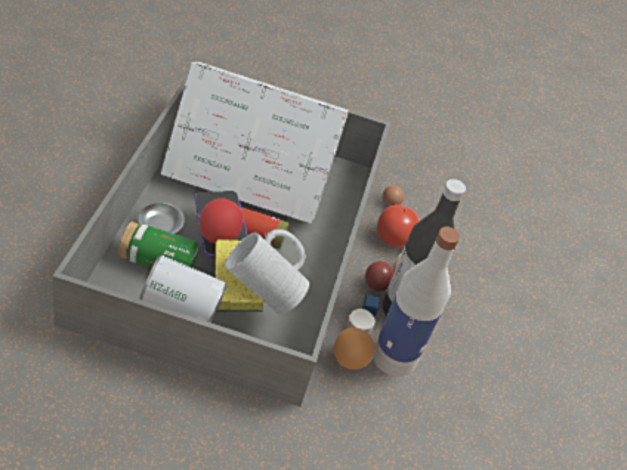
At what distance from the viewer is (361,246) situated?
1.568m

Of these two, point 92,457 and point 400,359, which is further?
point 400,359

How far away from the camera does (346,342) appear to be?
133.4 cm

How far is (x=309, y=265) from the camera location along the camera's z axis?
1506 mm

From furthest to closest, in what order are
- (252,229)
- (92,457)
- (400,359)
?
(252,229), (400,359), (92,457)

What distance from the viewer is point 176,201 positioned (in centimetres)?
154.9

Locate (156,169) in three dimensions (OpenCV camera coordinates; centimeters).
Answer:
(-29.5, -12.3, 159.0)

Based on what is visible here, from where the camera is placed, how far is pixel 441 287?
1.241 meters

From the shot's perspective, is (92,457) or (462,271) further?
(462,271)

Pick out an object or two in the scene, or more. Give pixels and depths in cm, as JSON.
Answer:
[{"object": "mug", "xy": [269, 271], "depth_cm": 129.0}, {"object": "can", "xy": [184, 290], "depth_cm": 123.1}, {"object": "ball", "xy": [379, 275], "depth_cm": 146.2}]

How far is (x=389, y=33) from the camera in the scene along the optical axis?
82.44 inches

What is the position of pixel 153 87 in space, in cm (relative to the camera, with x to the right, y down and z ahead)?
(-33.4, -30.7, 176.3)

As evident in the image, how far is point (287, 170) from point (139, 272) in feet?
1.041

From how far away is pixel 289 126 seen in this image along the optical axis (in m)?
1.504

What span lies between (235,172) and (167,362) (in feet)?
1.272

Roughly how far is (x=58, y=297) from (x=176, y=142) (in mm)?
392

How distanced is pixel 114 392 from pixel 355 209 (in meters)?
0.593

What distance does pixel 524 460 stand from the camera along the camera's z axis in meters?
1.319
